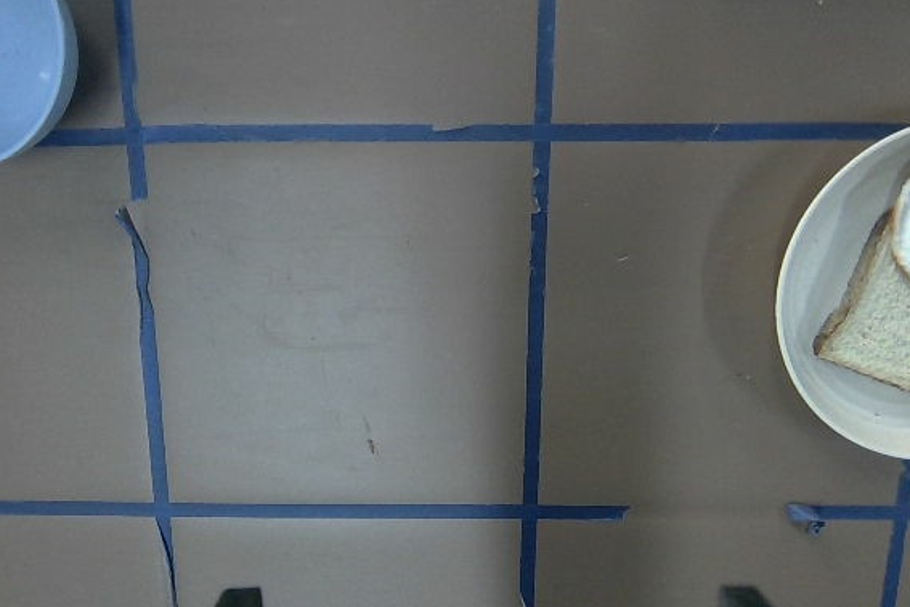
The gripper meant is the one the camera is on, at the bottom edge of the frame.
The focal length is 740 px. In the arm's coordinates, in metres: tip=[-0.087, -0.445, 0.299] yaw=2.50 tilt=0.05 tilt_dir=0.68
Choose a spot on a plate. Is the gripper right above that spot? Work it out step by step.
Plate: at (888, 419)
Where the gripper would land: (455, 351)
Gap right in the picture ≈ 0.266 m
Gap up in the picture ≈ -0.047 m
Picture right, in the arm's axes = (cos(yaw), sin(yaw)) = (cos(2.50), sin(2.50)) = (-0.801, 0.598)
Picture up, in the arm's axes = (-sin(yaw), cos(yaw)) = (-0.598, -0.801)
Move = gap right * picture right + gap up * picture up = 0.266 * (-0.801, 0.598) + (-0.047) * (-0.598, -0.801) = (-0.185, 0.197) m
Target = tip + move = (-0.087, -0.445) + (-0.185, 0.197) = (-0.272, -0.248) m
Distance to move = sqrt((-0.185)^2 + 0.197^2) = 0.270 m
Lined up (within 0.02 m)? 0.270 >= 0.02, so no
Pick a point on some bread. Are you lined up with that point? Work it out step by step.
Bread: at (880, 334)
Where the gripper would land: (455, 351)
Gap right in the picture ≈ 0.251 m
Gap up in the picture ≈ 0.009 m
Picture right, in the arm's axes = (cos(yaw), sin(yaw)) = (cos(2.50), sin(2.50)) = (-0.801, 0.598)
Picture up, in the arm's axes = (-sin(yaw), cos(yaw)) = (-0.598, -0.801)
Move = gap right * picture right + gap up * picture up = 0.251 * (-0.801, 0.598) + 0.009 * (-0.598, -0.801) = (-0.206, 0.143) m
Target = tip + move = (-0.087, -0.445) + (-0.206, 0.143) = (-0.293, -0.302) m
Distance to move = sqrt((-0.206)^2 + 0.143^2) = 0.251 m
Lined up (within 0.02 m)? 0.251 >= 0.02, so no
